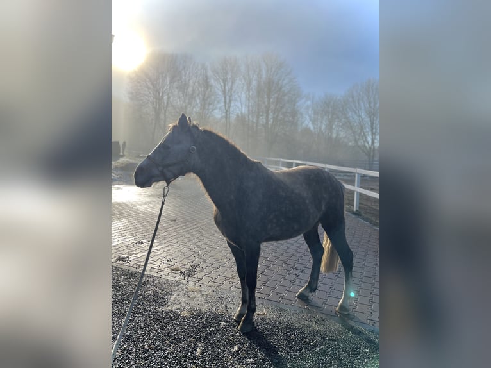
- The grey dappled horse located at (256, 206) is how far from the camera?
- It's about 289.7 cm away.
